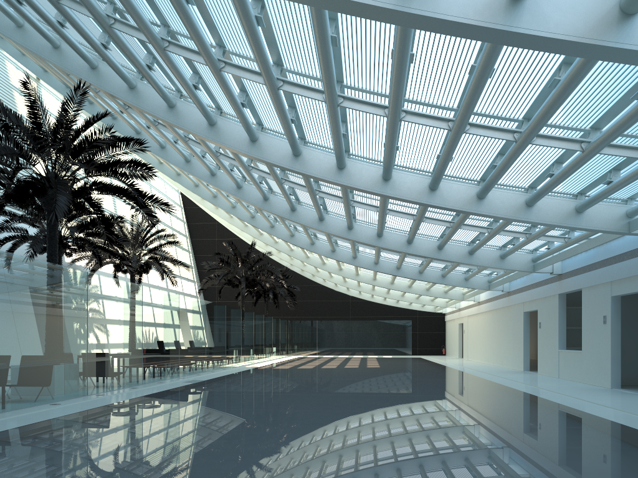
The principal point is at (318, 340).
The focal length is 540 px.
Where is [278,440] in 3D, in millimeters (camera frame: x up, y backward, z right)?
(-1237, -6645, -492)

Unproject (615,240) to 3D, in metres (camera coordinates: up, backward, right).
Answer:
(2.37, -12.95, 7.07)

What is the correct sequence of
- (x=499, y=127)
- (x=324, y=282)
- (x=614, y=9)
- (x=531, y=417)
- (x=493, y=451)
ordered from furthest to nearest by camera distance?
(x=324, y=282)
(x=531, y=417)
(x=499, y=127)
(x=493, y=451)
(x=614, y=9)

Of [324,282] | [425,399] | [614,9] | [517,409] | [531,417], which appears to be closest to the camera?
[614,9]

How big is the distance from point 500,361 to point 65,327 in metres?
19.0

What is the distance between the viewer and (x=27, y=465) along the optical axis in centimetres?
533

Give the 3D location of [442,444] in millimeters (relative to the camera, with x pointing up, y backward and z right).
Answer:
(-1237, -6409, 1459)

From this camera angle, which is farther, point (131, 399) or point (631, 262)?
point (631, 262)

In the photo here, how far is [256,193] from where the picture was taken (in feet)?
57.1

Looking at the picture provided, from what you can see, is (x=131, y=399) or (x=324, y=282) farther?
(x=324, y=282)

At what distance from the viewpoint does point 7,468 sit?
5205 mm

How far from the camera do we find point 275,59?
26.5 feet

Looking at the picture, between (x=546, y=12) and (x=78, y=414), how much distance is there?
27.7ft

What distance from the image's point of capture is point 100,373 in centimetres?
1214

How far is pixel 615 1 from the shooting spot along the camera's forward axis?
4709mm

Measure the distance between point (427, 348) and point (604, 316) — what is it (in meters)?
27.9

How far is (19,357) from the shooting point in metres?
9.29

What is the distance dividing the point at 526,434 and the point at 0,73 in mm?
24257

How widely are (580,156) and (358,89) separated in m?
3.43

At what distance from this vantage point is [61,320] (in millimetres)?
10575

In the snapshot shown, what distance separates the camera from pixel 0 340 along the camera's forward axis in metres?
8.83

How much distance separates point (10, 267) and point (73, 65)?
17.4ft

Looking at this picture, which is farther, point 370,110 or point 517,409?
point 517,409
